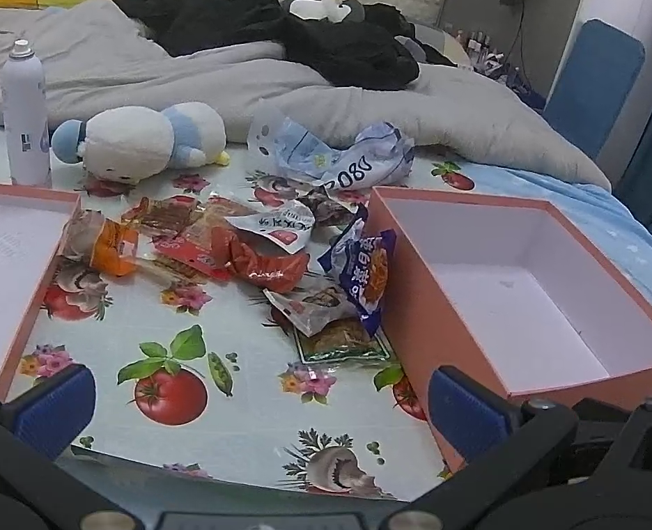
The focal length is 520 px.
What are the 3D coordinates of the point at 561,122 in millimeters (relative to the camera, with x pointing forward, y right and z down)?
(1975, 1001, -580)

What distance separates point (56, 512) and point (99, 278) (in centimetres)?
55.6

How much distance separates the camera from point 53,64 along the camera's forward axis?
92.7 cm

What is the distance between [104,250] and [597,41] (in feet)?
6.574

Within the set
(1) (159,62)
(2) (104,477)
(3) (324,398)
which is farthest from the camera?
(1) (159,62)

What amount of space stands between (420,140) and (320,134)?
216 mm

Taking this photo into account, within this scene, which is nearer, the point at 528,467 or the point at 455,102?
the point at 528,467

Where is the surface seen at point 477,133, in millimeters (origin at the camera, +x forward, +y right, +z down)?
(1057, 328, -276)

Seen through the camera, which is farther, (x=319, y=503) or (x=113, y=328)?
(x=113, y=328)

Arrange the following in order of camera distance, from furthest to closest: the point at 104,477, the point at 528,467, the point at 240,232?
the point at 240,232, the point at 104,477, the point at 528,467

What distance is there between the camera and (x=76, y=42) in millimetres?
1002

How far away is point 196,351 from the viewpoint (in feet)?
1.699

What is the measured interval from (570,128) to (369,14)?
93.5 centimetres

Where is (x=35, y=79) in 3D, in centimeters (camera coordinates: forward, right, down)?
(53.6, -35.1, -22.8)

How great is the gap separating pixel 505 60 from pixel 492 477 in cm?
253.9

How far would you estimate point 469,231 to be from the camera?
0.735 metres

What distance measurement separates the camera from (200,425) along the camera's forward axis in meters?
0.445

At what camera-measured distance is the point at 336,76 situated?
1085 mm

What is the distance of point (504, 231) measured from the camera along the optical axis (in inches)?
29.71

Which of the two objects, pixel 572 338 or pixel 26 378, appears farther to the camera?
pixel 572 338

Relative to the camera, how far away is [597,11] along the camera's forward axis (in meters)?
1.807

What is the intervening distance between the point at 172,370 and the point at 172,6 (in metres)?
1.066

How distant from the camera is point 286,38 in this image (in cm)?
110.0
